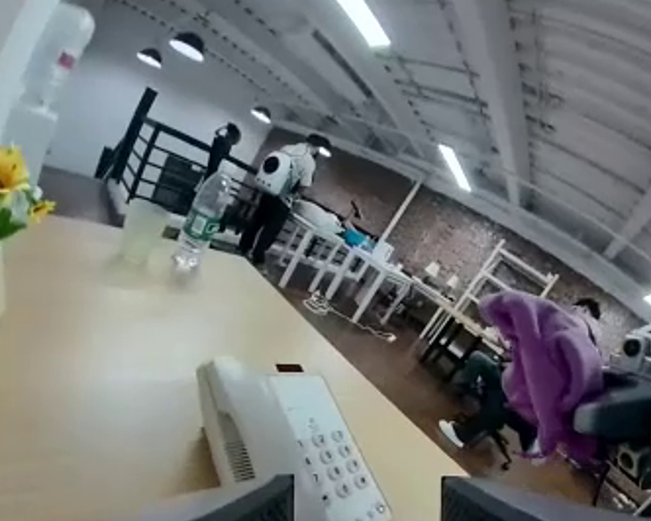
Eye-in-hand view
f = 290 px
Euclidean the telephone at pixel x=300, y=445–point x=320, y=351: 0.33 m
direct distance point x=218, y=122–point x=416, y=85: 3.66 m
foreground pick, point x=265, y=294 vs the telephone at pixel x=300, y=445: the telephone at pixel x=300, y=445
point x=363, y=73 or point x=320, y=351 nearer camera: point x=320, y=351
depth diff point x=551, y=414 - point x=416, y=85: -3.51 m
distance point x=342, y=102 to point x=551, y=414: 5.73 m
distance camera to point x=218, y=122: 5.56 m
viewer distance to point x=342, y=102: 5.11 m
